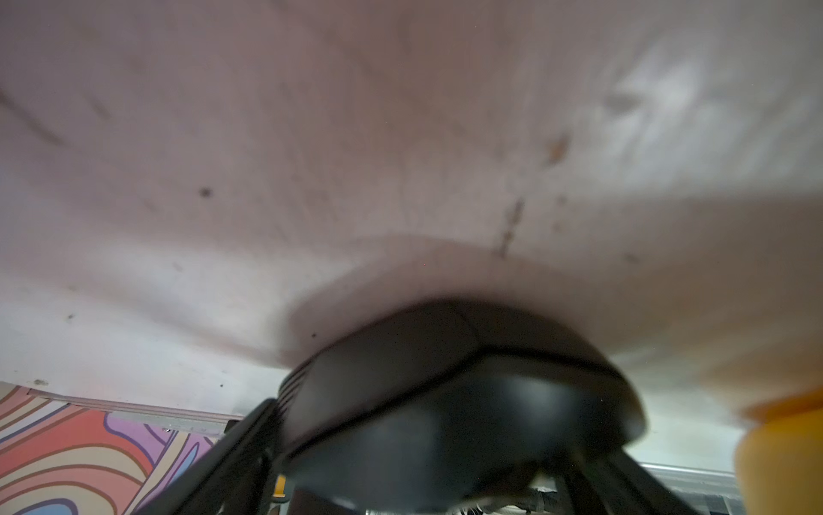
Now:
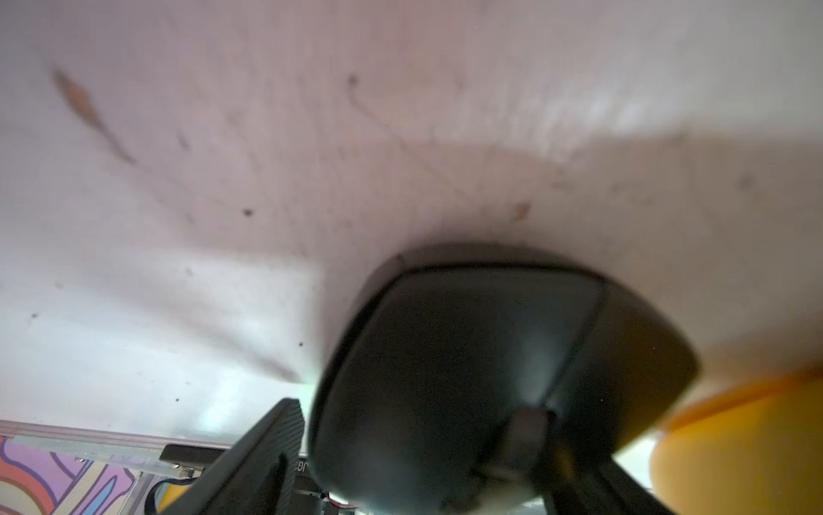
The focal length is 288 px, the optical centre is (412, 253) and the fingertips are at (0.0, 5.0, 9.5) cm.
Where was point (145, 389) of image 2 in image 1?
[192, 376]
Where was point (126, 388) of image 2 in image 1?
[176, 375]
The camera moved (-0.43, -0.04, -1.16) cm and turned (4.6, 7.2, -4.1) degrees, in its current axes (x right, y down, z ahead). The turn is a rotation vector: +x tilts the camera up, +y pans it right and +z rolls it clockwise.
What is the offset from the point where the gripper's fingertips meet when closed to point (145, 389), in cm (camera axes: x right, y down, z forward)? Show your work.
Same point in image 1: (192, 376)
Lens distortion: small
With the camera's turn undone = (192, 376) rotated by (-4.6, -7.2, 4.1) degrees = (106, 401)
Disparity in x = 106 − 145 = -39 px
Pixels from centre = 106 − 412 = -306 px
Depth = (focal length × move right − pixels from centre × move ahead) / disparity = (288 × (-0.43) − (-306) × (-1.16)) / (-39) = (-123.84 − 354.96) / (-39) = -478.8 / (-39) = 12.3 cm
Right of the camera ≈ -11.4 cm
Down from the camera ≈ 5.4 cm
From the fingertips = (right, down, depth) − fingertips = (-11.4, 5.4, 12.3) − (0.0, 5.0, 9.5) = (-11.4, 0.4, 2.8) cm
Between the fingers? no
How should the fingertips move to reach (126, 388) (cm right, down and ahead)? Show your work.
Same point in image 1: (176, 375)
Lens distortion: small
With the camera's turn undone = (176, 375) rotated by (-4.6, -7.2, 4.1) degrees = (86, 400)
Disparity in x = 86 − 126 = -40 px
Pixels from centre = 86 − 412 = -326 px
Depth = (focal length × move right − pixels from centre × move ahead) / disparity = (288 × (-0.43) − (-326) × (-1.16)) / (-40) = (-123.84 − 378.16) / (-40) = -502 / (-40) = 12.6 cm
Right of the camera ≈ -12.5 cm
Down from the camera ≈ 5.5 cm
From the fingertips = (right, down, depth) − fingertips = (-12.5, 5.5, 12.6) − (0.0, 5.0, 9.5) = (-12.5, 0.5, 3.1) cm
Between the fingers? no
